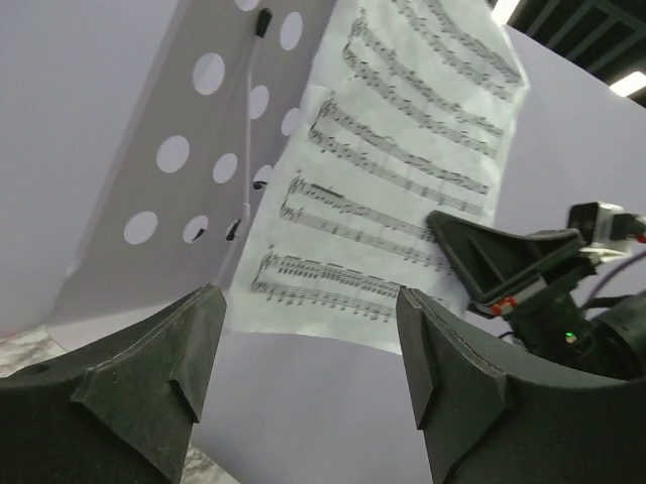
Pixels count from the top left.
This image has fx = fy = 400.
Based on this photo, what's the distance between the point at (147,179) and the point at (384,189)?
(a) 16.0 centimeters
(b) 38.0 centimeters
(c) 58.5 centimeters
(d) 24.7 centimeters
(a) 16.0 centimeters
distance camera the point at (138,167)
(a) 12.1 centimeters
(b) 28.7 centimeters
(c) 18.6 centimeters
(c) 18.6 centimeters
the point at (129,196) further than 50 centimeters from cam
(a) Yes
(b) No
(b) No
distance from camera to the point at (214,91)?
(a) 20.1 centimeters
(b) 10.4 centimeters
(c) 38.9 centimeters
(a) 20.1 centimeters
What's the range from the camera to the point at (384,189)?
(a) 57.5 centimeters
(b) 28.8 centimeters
(b) 28.8 centimeters
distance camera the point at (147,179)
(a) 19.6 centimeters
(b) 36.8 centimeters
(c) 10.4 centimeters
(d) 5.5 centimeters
(a) 19.6 centimeters
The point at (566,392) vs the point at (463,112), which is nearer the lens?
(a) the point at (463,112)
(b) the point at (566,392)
(b) the point at (566,392)
